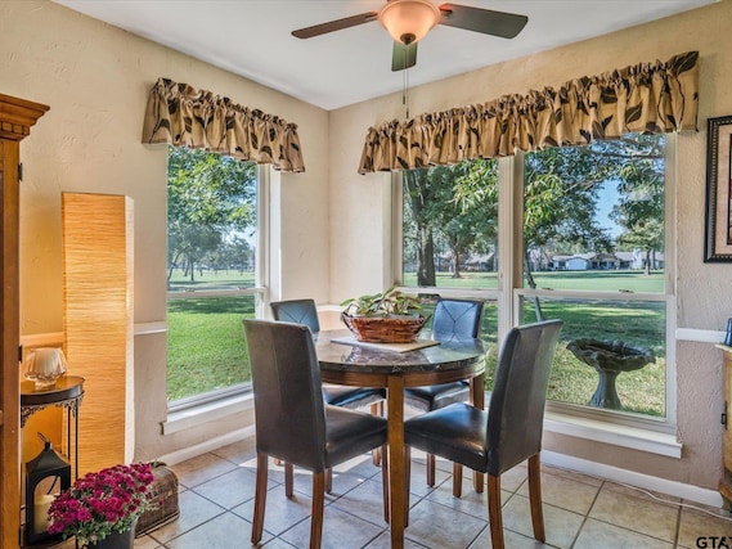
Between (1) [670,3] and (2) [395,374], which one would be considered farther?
(1) [670,3]

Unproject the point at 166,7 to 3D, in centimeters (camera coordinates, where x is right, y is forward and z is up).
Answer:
(-104, 231, 140)

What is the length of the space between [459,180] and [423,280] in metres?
0.82

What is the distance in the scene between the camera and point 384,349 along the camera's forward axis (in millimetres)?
2151

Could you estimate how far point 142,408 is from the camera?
2.62m

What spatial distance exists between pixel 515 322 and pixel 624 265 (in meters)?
0.75

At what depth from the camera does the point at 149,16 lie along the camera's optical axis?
7.84 feet

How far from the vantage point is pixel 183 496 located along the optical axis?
240 centimetres

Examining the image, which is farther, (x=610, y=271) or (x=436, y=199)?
(x=436, y=199)

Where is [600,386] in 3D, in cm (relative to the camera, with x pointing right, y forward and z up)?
(147, 287, -70)

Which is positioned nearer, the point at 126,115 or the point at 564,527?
the point at 564,527

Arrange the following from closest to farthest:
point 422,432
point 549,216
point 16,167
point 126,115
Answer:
point 16,167, point 422,432, point 126,115, point 549,216

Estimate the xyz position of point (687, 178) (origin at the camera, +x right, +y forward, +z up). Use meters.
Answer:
(1.72, 2.46, 0.52)

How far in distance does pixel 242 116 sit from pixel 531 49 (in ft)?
6.37

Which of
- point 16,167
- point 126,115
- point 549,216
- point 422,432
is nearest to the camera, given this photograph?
point 16,167

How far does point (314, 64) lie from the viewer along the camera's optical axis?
9.97 feet

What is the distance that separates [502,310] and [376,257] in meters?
1.10

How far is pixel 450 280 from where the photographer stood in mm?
3444

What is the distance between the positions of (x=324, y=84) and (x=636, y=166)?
217 centimetres

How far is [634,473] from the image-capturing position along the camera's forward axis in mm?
2591

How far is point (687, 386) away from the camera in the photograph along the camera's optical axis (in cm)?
248

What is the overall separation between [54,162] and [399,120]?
92.2 inches

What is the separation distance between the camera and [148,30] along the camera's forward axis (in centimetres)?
253
